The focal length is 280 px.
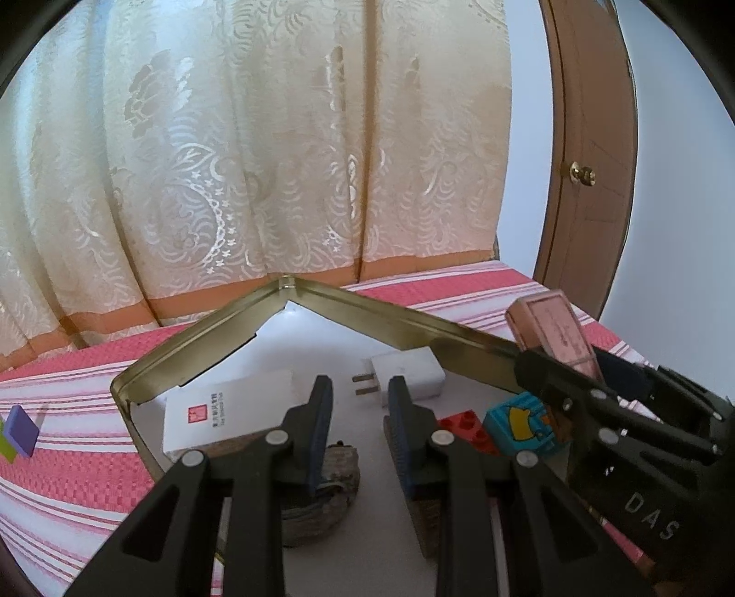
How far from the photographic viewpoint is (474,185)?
0.343 metres

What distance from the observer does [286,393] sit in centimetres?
13.6

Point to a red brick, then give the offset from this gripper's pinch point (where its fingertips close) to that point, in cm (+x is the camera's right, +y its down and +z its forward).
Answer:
[464, 427], offset (6.3, 3.3, 2.0)

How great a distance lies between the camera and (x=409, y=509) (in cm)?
12.3

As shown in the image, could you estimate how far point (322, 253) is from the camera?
0.329 m

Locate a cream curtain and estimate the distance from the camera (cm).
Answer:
(276, 161), 25.9 cm

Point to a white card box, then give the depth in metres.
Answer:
[221, 413], 0.120 metres

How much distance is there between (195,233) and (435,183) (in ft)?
0.952

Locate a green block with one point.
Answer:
(8, 447)

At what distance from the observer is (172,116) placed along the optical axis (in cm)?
17.0

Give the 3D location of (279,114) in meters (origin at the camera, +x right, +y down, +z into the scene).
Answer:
(-0.083, -0.206, 0.227)

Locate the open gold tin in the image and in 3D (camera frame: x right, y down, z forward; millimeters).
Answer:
(414,322), at (43, 6, 217)

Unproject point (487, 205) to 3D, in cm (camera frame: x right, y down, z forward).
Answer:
(19.3, -16.6, 37.2)

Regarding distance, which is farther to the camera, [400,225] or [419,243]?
[419,243]

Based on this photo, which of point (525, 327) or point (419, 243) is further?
point (419, 243)

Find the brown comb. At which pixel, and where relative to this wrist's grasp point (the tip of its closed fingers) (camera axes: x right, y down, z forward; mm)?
[425, 524], offset (32, 65, -27)

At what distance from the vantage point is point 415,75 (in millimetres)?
222

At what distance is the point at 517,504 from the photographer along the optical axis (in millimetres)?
52

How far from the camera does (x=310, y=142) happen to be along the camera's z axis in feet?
0.813

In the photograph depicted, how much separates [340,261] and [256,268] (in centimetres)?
10.3

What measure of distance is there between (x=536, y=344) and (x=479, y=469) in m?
0.074

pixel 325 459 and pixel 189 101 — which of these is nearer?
pixel 325 459

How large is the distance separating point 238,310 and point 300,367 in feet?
0.252
